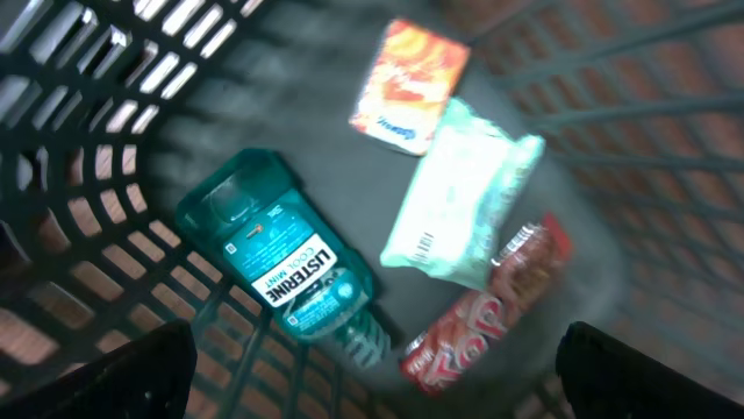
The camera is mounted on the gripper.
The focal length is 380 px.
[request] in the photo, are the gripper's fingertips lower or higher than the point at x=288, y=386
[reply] higher
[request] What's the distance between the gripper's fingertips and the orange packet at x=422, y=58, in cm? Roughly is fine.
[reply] 21
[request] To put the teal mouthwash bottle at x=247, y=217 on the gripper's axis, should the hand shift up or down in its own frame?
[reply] down
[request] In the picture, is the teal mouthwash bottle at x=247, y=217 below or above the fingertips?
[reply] above
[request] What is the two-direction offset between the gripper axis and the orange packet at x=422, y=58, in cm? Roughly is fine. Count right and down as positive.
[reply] [3, -5]
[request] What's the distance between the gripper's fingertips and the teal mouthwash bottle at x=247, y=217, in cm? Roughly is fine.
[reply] 17
